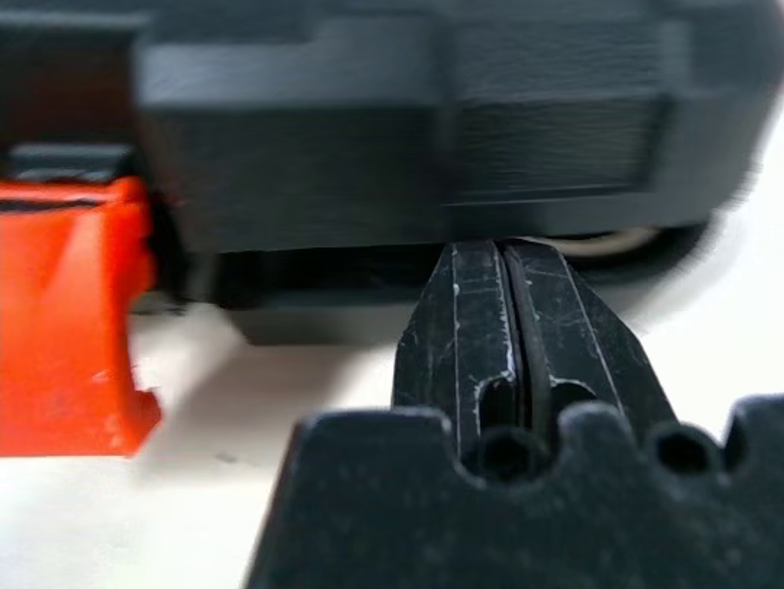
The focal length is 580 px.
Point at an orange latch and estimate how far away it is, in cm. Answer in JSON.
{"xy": [75, 256], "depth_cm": 7.4}
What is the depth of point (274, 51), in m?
0.075
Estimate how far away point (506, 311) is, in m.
0.073
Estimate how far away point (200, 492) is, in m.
0.115
